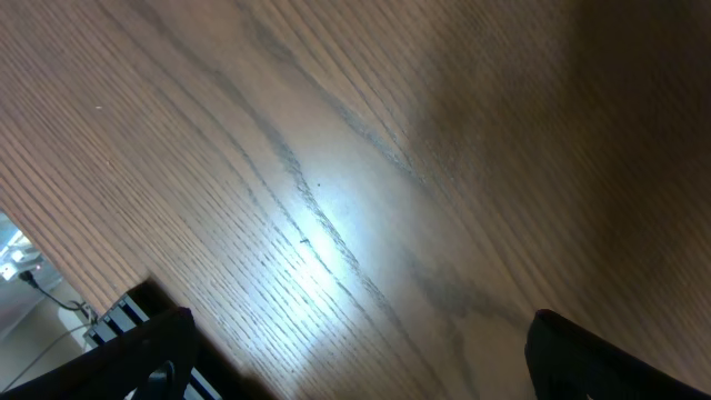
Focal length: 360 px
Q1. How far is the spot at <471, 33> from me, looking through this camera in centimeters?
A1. 20.4 cm

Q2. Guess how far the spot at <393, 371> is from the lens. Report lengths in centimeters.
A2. 25.1 cm

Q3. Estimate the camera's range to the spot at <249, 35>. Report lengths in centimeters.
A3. 22.4 cm

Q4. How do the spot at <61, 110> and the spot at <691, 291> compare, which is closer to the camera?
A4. The spot at <691, 291>

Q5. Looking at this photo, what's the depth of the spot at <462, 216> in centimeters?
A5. 22.3 cm

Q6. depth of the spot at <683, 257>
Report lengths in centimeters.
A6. 20.8 cm

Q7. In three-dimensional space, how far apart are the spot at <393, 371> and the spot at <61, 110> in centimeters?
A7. 29.9 cm

